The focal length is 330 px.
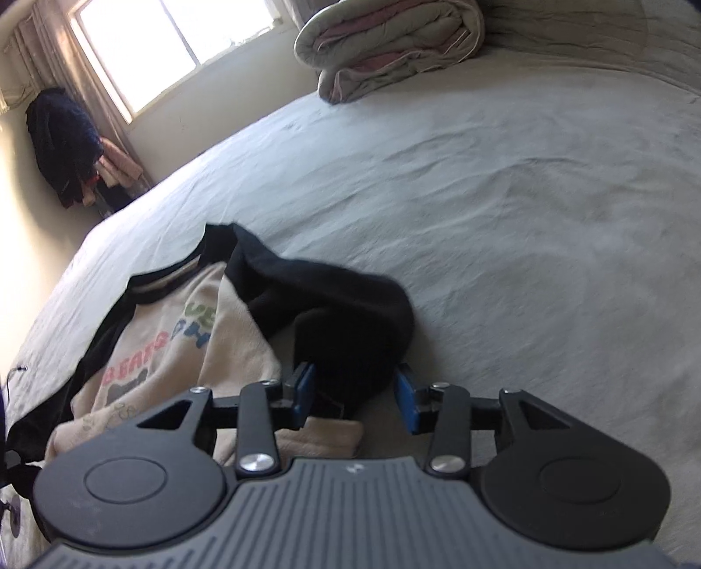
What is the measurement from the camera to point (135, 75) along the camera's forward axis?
1649 mm

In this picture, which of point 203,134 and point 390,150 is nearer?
point 390,150

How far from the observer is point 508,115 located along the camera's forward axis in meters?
0.328

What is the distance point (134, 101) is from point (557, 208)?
2802mm

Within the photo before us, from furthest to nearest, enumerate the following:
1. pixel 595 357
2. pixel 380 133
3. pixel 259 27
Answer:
1. pixel 259 27
2. pixel 380 133
3. pixel 595 357

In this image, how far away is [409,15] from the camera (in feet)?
1.901

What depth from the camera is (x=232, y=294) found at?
237mm

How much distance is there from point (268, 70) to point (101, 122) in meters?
1.333

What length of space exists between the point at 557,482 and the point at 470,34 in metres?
0.897

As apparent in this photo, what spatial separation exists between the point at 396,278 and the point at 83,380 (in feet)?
1.234

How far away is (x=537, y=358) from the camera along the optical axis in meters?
0.141

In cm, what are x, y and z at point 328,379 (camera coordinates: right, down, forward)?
(-1.1, 4.1, 14.5)

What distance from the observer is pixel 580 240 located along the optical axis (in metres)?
0.175

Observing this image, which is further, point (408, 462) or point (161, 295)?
point (161, 295)

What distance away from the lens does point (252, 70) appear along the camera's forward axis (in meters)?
1.803

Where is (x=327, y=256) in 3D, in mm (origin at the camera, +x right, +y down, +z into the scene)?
(-21, -29, 272)

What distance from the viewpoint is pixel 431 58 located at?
0.643 meters

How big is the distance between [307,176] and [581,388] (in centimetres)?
40.7

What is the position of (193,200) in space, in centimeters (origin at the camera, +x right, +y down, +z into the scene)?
(-35.7, -20.3, 65.1)

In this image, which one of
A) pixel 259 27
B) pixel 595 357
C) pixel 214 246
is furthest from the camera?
pixel 259 27

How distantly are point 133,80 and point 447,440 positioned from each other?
2.855m

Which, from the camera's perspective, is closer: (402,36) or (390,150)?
(390,150)

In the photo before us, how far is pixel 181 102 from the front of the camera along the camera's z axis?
1.826 metres
